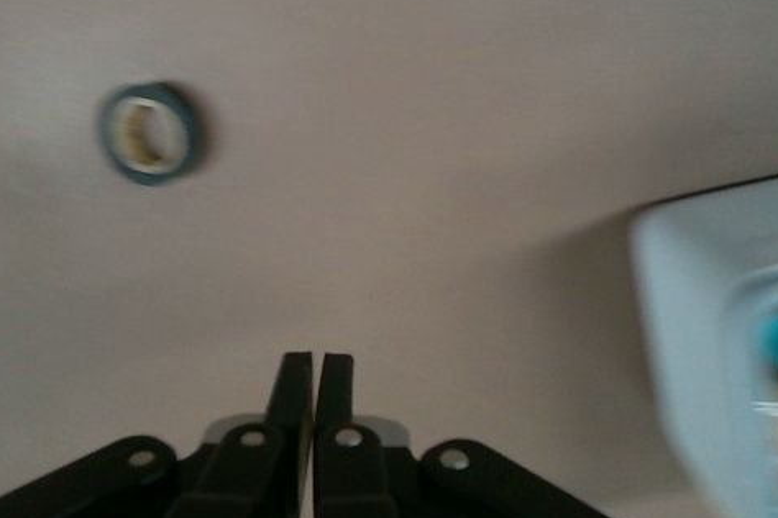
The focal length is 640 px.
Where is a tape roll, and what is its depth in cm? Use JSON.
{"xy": [148, 123], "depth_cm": 33.6}
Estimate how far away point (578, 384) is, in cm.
34.4
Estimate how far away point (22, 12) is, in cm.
33.0
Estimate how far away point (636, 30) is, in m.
0.31
